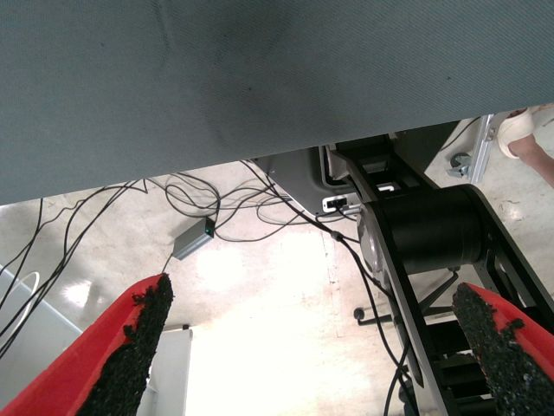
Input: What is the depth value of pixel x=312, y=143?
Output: Approximately 19.7 centimeters.
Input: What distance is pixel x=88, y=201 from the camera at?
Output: It's roughly 124.4 centimeters from the lens.
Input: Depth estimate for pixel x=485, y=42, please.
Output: Approximately 16.9 centimeters.
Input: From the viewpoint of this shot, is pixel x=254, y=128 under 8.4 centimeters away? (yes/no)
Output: no
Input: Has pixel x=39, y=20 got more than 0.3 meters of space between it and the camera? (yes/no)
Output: no
